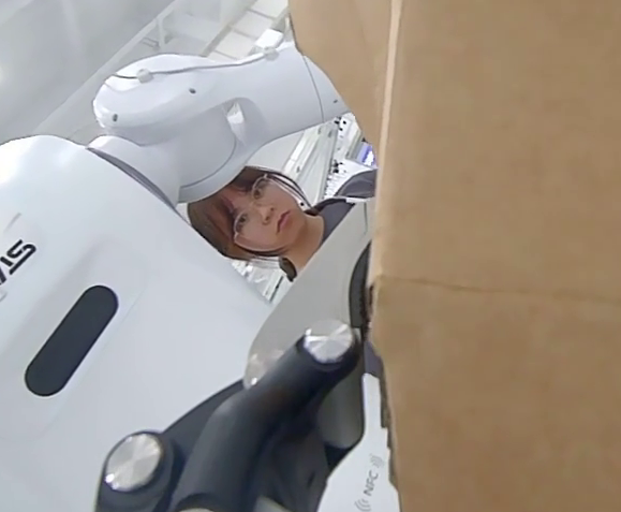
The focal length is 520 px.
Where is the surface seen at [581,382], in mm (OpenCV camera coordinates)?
(30, 14, 55)

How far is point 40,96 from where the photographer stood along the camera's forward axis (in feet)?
15.45

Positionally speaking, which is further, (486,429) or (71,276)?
(71,276)

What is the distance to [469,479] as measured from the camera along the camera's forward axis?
0.177ft

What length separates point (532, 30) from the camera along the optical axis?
87 mm

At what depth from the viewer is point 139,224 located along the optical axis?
382 millimetres

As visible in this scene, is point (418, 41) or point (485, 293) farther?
point (418, 41)

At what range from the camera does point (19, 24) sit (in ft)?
14.04

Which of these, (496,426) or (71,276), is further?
(71,276)

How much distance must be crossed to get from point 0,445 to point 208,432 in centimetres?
28.9

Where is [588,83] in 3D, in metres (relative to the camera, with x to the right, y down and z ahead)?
(0.047, -0.030, 0.079)

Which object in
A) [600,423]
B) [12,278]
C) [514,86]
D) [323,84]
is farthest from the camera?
[323,84]

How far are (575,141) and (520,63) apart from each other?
0.067 ft

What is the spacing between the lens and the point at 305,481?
8.3 centimetres

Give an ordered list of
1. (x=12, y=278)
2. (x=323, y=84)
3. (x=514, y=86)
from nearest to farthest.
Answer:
(x=514, y=86) → (x=12, y=278) → (x=323, y=84)

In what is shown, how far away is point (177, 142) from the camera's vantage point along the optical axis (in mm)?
489

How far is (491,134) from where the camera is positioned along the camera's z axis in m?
0.07

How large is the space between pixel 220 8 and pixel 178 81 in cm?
615.9

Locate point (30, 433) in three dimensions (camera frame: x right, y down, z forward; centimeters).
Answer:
(-15.4, 9.6, 31.8)

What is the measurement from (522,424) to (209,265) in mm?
368

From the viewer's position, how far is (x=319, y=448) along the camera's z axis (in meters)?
0.08

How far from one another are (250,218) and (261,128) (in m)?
0.46

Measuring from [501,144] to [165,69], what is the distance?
1.573 feet
